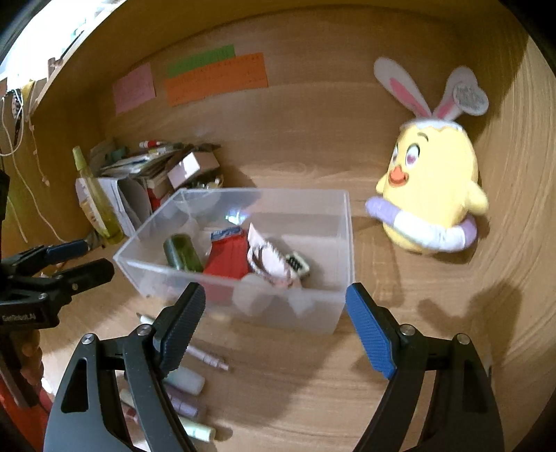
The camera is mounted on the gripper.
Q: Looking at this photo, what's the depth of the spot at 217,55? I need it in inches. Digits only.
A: 10.5
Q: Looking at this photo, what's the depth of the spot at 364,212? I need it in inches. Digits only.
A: 13.6
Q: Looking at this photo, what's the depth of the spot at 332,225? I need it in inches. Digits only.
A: 11.6
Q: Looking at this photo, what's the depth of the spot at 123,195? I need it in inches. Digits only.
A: 11.8
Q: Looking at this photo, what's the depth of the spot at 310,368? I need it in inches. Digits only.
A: 6.6
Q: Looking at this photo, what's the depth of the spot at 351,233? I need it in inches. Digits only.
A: 7.8
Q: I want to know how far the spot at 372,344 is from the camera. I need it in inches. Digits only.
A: 2.9
